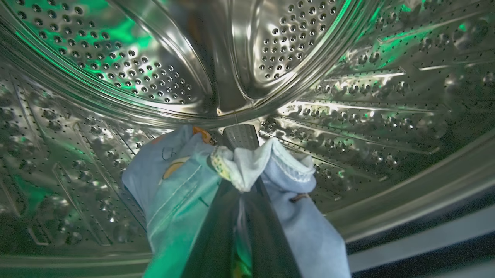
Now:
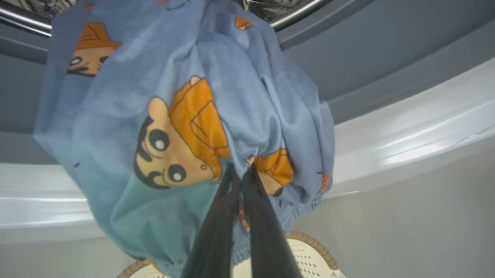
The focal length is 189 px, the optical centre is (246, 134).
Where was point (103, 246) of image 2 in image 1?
out of view
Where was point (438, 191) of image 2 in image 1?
out of view
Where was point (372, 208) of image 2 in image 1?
out of view
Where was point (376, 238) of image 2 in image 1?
out of view
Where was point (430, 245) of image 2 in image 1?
out of view
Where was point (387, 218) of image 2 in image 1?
out of view
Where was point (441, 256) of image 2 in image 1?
out of view
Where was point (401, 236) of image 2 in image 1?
out of view
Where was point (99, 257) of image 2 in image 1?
out of view
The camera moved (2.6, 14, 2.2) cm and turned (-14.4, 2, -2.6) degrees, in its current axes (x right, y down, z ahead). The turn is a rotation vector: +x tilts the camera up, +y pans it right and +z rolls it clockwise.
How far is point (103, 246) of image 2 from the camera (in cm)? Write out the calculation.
In image 1: out of view, so can't triangulate
Estimated depth ≈ 31.6 cm
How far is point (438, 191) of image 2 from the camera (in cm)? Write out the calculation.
In image 1: out of view, so can't triangulate
Estimated depth ≈ 39.0 cm
